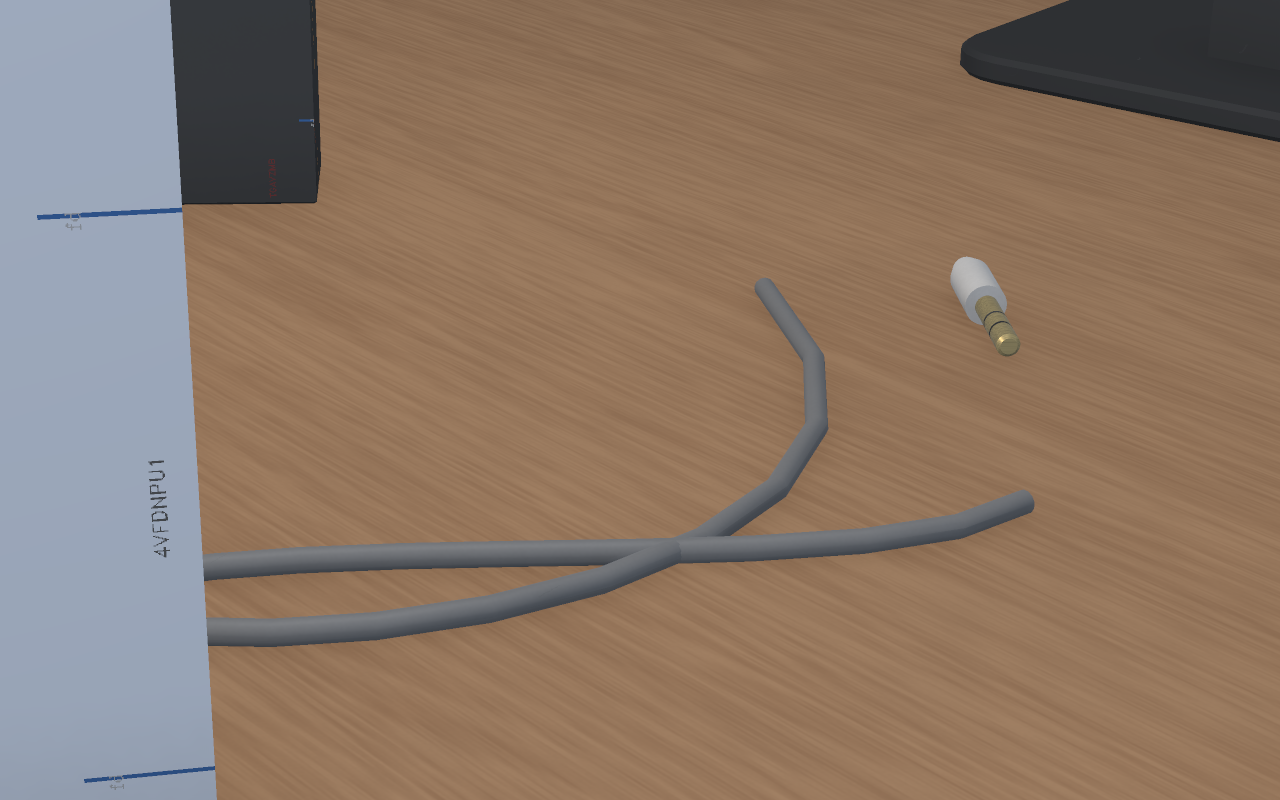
Operator: what is distance of the plug @ (984,302) to the camera
I need it in centimetres. Use a full sentence.
Robot: The plug @ (984,302) has a depth from the camera of 64.5 centimeters.
Operator: From where the camera sits, does the point at (106,358) lie nearer than the point at (358,574)? Write 1 for yes and 0 for no.
Robot: 1
Operator: Camera distance of the point at (490,632) in centimetres? Use a full sentence.
Robot: The distance from the camera to the point at (490,632) comes out to 48.9 centimeters.
Operator: How much larger is the depth of the point at (570,77) than that of the point at (168,510) in centimetres? Use a full sentence.
Robot: The point at (570,77) sits deeper in the scene than the point at (168,510), by 50.1 centimeters.
Operator: Between the point at (749,247) and the point at (219,663), which is at greater depth? Use a full sentence.
Robot: Comparing the point at (219,663) and the point at (749,247), the more distant object is the point at (749,247).
Operator: Kindly provide the distance between the point at (358,574) and the plug @ (984,302). I need it in centimetres. Use a full sentence.
Robot: As the crow flies, the point at (358,574) to the plug @ (984,302) is 21.2 centimeters.
Operator: How far is it from the point at (168,510) over to the point at (106,358) in centimetres? Use a full sentence.
Robot: Measured point to point, the point at (168,510) and the point at (106,358) are 2.7 centimeters apart.
Operator: I need the actual distance from the point at (490,632) to the point at (219,663), not the on-screen one. I need it in centimetres. Use a full sentence.
Robot: The segment joining the point at (490,632) and the point at (219,663) has a length of 5.4 centimeters.
